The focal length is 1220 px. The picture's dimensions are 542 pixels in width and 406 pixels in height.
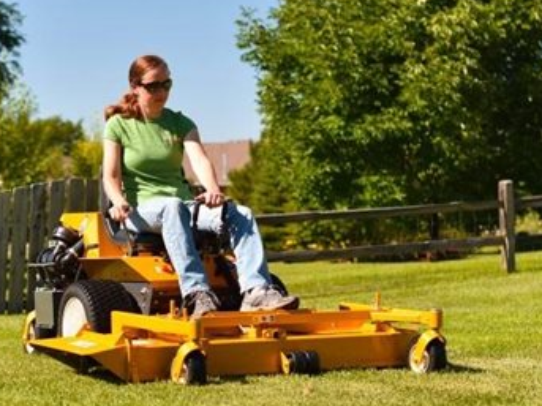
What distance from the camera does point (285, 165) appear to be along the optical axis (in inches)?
1435

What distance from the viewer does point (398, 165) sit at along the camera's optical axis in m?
32.6

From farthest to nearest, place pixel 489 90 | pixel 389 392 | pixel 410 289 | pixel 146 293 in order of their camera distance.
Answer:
pixel 489 90, pixel 410 289, pixel 146 293, pixel 389 392

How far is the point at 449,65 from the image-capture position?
2955cm

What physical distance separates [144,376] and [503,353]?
2.41 m

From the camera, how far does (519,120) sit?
32.5 meters

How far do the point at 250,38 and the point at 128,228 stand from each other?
1230 inches

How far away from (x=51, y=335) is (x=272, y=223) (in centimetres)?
703

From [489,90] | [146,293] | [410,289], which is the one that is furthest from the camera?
[489,90]

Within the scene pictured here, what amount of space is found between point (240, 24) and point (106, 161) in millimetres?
31560

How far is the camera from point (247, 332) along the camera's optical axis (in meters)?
6.10

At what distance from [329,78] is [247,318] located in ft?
87.7

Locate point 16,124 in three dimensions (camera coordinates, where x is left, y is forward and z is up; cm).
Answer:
(1180, 5655, 367)

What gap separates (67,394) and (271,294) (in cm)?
128

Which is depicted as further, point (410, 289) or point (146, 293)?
point (410, 289)

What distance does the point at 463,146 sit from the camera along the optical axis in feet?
101

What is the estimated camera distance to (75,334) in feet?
22.2

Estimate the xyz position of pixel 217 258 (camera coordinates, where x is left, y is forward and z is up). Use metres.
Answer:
(0.30, 6.85, -0.31)

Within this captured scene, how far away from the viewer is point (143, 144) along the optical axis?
7.02m

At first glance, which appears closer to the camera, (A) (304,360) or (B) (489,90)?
(A) (304,360)

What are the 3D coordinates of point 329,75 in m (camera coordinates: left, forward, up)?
(-1.52, 32.19, 3.34)

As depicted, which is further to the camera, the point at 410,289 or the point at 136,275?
the point at 410,289

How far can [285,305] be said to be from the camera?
6.27 metres
